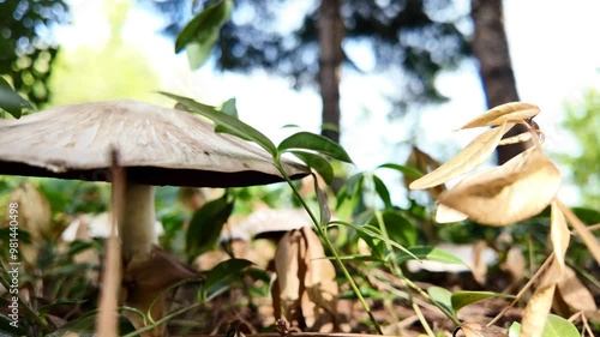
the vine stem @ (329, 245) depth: 0.340 meters
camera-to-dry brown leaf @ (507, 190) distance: 0.263 meters
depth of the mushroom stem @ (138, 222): 0.427 meters
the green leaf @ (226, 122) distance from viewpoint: 0.324 meters
